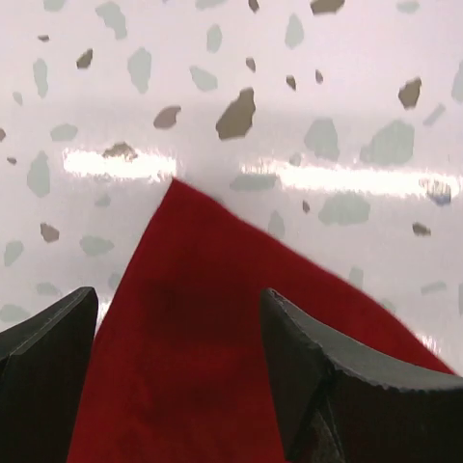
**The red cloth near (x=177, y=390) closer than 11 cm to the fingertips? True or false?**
True

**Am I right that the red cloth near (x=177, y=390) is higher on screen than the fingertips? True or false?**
False

